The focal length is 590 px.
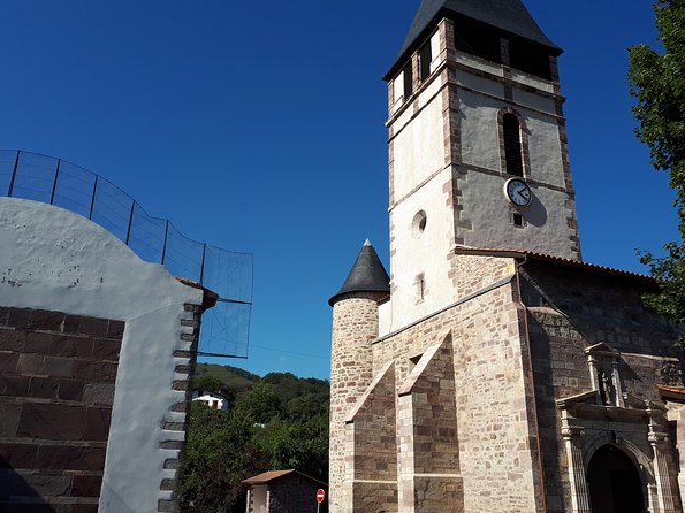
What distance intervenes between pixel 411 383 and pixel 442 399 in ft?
2.72

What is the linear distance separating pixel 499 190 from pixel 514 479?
309 inches

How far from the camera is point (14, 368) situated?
638 cm

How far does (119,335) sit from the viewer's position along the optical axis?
22.7 feet

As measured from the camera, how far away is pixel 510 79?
57.7 feet

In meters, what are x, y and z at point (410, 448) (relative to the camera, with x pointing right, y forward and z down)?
(1.42, 12.24, 4.00)

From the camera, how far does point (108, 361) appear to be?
6770mm

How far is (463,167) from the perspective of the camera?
1571 cm

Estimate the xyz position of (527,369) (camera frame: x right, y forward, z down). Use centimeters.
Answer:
(358, 1135, 219)

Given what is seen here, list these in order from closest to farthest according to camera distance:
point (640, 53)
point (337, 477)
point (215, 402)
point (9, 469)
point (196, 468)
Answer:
point (9, 469) < point (640, 53) < point (337, 477) < point (196, 468) < point (215, 402)

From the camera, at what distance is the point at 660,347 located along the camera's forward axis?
1353 cm

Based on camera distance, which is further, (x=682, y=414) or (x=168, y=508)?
(x=682, y=414)

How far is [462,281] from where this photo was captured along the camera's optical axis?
13846mm

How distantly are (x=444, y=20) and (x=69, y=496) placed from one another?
15.9m

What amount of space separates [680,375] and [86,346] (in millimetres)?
12507

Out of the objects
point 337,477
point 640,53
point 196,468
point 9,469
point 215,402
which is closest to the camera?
point 9,469

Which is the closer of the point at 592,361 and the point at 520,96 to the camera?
the point at 592,361

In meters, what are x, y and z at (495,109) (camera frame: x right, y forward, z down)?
(4.45, 17.05, -4.26)

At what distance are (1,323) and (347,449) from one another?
9.38 meters

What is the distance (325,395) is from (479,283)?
63.6 m

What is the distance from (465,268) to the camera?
13.8m

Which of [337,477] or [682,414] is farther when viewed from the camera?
[337,477]

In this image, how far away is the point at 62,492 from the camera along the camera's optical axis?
6.15 meters
